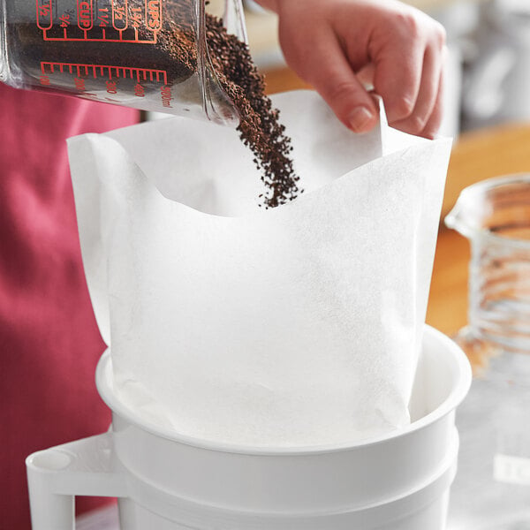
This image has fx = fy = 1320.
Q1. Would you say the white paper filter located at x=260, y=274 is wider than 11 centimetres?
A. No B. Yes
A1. B.

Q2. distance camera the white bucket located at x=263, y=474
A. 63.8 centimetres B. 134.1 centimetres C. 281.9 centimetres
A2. A.

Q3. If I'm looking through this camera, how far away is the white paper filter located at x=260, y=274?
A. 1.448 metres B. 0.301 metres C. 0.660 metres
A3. C.

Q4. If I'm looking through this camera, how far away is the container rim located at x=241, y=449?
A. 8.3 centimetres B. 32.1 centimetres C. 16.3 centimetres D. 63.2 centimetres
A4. D.

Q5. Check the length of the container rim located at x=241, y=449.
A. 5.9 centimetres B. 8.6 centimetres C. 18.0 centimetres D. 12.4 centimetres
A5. C.

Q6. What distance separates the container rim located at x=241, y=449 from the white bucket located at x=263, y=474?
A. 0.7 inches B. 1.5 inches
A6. A.

